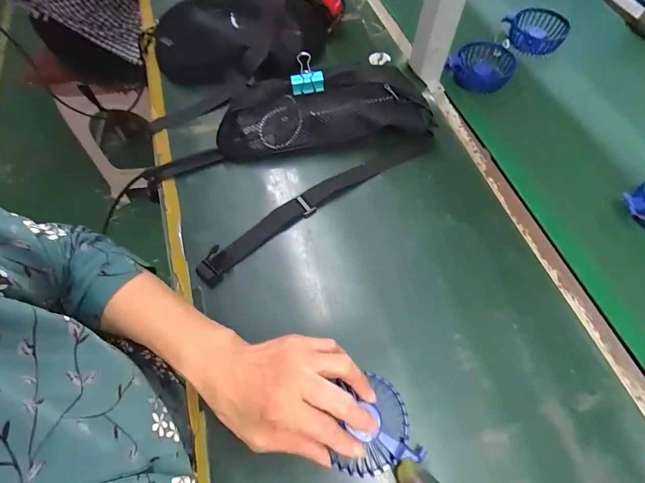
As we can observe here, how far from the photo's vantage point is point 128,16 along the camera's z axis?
76.2 centimetres

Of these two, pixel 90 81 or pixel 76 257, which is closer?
pixel 76 257

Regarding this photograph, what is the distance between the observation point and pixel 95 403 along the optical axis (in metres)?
0.259

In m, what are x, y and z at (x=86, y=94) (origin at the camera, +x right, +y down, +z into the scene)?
(-0.640, -0.400, 0.935)

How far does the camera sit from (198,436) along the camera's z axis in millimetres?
328

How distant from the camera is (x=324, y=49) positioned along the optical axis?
589mm

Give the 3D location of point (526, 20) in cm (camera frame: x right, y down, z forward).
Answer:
(34.0, -36.9, 57.5)

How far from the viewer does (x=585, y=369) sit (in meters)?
0.343

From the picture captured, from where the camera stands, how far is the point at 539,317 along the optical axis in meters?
0.369

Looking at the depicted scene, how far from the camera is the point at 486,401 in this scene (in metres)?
0.333

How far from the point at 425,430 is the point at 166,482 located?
229mm

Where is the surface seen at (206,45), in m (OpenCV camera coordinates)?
(-0.184, -0.311, 0.547)

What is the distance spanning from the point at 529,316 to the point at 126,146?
4.974 ft

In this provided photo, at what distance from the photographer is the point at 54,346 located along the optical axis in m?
0.250

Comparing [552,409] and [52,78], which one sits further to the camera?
[52,78]

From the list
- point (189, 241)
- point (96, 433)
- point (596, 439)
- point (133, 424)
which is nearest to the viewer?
point (96, 433)

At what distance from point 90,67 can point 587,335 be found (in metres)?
1.167

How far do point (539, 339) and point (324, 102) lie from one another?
1.216 ft

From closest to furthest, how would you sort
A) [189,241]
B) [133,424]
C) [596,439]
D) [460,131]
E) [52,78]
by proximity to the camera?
1. [133,424]
2. [596,439]
3. [189,241]
4. [460,131]
5. [52,78]

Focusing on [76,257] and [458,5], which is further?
[458,5]

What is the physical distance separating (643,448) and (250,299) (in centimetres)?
40.0

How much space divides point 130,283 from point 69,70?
2.886ft

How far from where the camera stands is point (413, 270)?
1.286 ft
